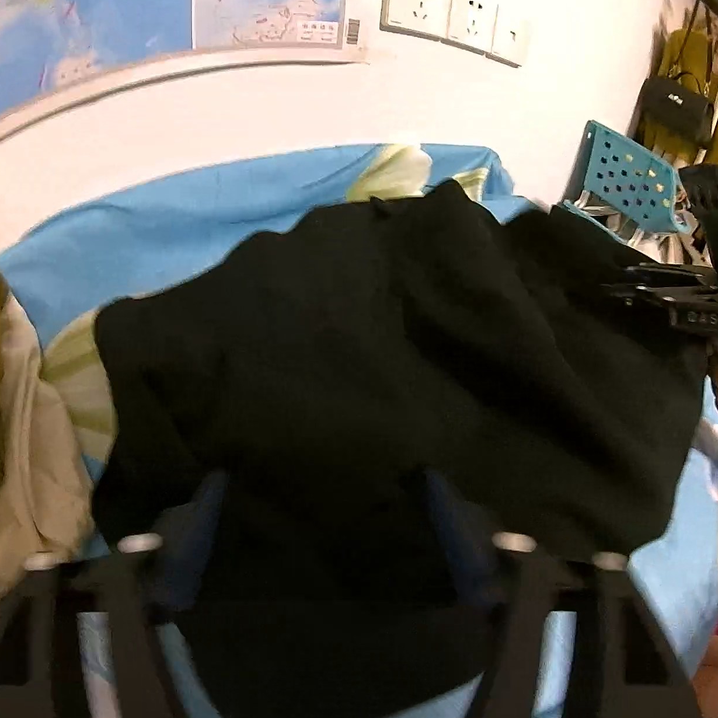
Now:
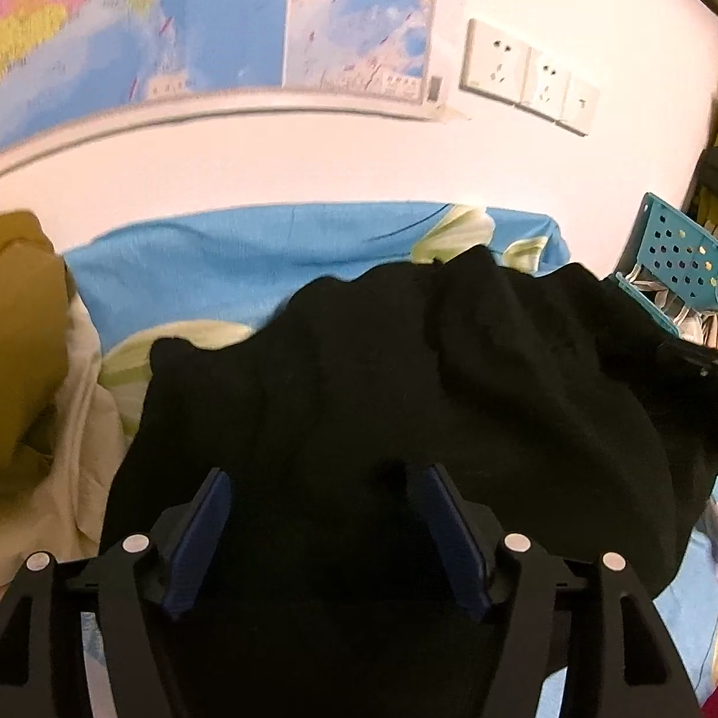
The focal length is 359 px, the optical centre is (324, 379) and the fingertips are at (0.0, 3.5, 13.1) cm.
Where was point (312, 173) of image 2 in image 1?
[234, 130]
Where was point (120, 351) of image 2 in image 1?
[60, 342]
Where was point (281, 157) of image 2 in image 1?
[199, 120]
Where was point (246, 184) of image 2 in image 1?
[167, 152]
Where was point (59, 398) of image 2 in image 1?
[1, 401]
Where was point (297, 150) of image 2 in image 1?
[215, 110]
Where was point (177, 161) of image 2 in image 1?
[94, 142]
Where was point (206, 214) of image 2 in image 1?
[131, 189]
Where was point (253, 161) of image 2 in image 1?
[171, 128]
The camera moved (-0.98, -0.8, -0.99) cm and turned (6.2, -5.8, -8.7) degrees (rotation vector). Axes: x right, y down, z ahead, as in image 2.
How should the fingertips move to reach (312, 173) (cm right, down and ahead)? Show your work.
Match in image 1: (234, 130)
Lens distortion: too large to triangulate
Depth ≈ 28.0 cm
Right of the camera ≈ -1.0 cm
Down from the camera ≈ -18.3 cm
From the fingertips = (right, down, depth) - fingertips = (-1.0, -18.3, 28.0) - (0.0, 3.5, 13.1) = (-1.0, -21.8, 14.9) cm
Would the fingertips close on that exact spot? no
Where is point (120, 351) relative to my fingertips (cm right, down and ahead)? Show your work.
Match in image 1: (60, 342)
Lens distortion: too large to triangulate
Depth ≈ 21.6 cm
Right of the camera ≈ -13.9 cm
Down from the camera ≈ -1.9 cm
From the fingertips = (right, down, depth) - fingertips = (-13.9, -1.9, 21.6) - (0.0, 3.5, 13.1) = (-13.9, -5.4, 8.5) cm
Would the fingertips close on that exact spot? no
